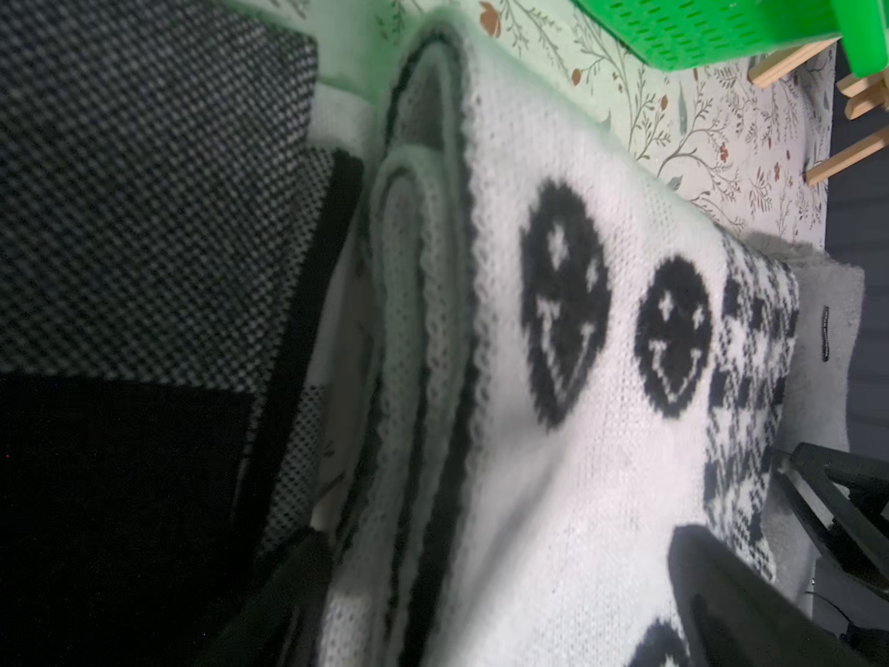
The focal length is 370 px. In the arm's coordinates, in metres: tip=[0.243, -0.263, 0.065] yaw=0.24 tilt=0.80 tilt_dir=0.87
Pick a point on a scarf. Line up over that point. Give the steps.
Scarf: pixel (539, 462)
Where the gripper would land: (495, 543)
Offset right in the image ≈ 0.014 m
Offset up in the image ≈ 0.016 m
Image right, in the arm's axes = (cos(yaw), sin(yaw)) = (cos(0.24), sin(0.24)) = (0.971, 0.238)
Image up, in the arm's axes = (-sin(yaw), cos(yaw)) = (-0.238, 0.971)
Move = offset right * image right + offset up * image up = 0.014 * (0.971, 0.238) + 0.016 * (-0.238, 0.971) = (0.010, 0.019) m
Goal = tip + move = (0.243, -0.263) + (0.010, 0.019) = (0.253, -0.244) m
Distance to move = sqrt(0.010^2 + 0.019^2) = 0.021 m
Lined up to begin with (within 0.02 m)? 0.021 >= 0.02, so no
